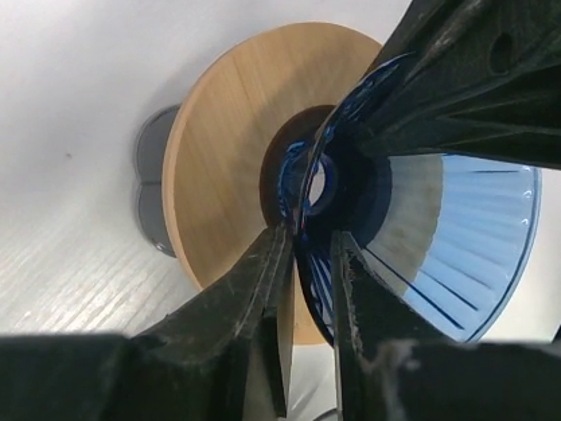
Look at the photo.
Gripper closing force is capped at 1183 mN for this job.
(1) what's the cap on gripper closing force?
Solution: 1183 mN
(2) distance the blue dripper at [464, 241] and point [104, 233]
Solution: 15.9cm
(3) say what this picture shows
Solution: A dark gripper is at the rim of a see-through blue cone that sits over a round wooden piece on a pale surface.
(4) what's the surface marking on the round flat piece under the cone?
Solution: light wood grain
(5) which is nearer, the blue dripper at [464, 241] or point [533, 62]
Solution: point [533, 62]
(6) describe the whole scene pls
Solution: A transparent blue ribbed cone sits tilted in view over a round wooden piece with a dark center. Black gripper fingers come up from the bottom to its rim, and another dark, angular part reaches in from the top right. The surface behind is pale, with a dark grey rounded object partly hidden at the left of the wood.
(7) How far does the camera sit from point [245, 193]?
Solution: 17.7cm
